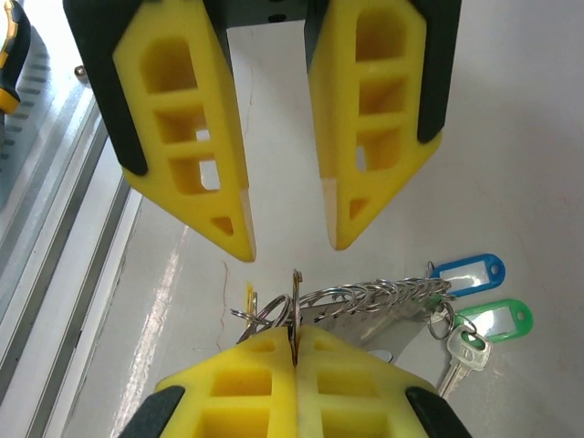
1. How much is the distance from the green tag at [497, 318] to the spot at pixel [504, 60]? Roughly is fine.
Best guess: 20cm.
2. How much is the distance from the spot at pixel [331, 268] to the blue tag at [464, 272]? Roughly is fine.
Best guess: 8cm.
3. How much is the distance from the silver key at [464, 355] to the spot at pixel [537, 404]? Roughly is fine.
Best guess: 5cm.
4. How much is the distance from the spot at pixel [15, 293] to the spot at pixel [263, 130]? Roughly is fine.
Best guess: 19cm.
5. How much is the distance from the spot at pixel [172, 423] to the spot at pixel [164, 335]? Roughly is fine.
Best guess: 17cm.
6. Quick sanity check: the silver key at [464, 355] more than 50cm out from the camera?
No
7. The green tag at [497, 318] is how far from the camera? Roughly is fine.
That's 22cm.
